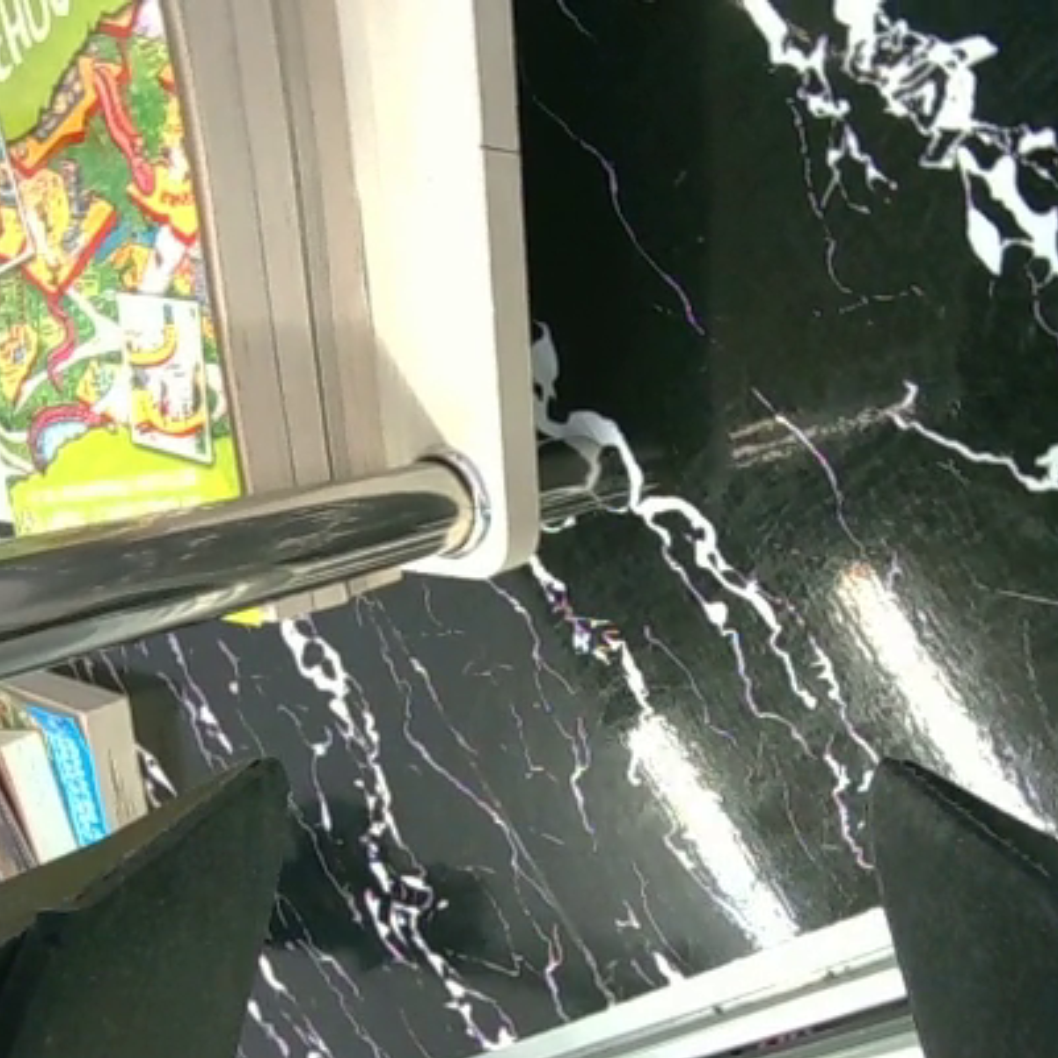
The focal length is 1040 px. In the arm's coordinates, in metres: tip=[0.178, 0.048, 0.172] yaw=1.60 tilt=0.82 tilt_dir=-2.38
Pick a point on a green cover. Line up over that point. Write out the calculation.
Green cover: pixel (51, 93)
Going straight down, the gripper lands at: (935, 568)
Offset right in the image ≈ -0.194 m
Offset up in the image ≈ 0.120 m
Image right, in the arm's axes = (cos(yaw), sin(yaw)) = (cos(1.60), sin(1.60)) = (-0.029, 1.000)
Image up, in the arm's axes = (-sin(yaw), cos(yaw)) = (-1.000, -0.029)
Move = offset right × image right + offset up × image up = -0.194 × (-0.029, 1.000) + 0.120 × (-1.000, -0.029) = (-0.114, -0.197) m
Target = tip + move = (0.178, 0.048) + (-0.114, -0.197) = (0.064, -0.149) m
Distance to move = √((-0.114)² + (-0.197)²) = 0.228 m
Lined up to begin with (within 0.02 m)? 0.228 ≥ 0.02, so no
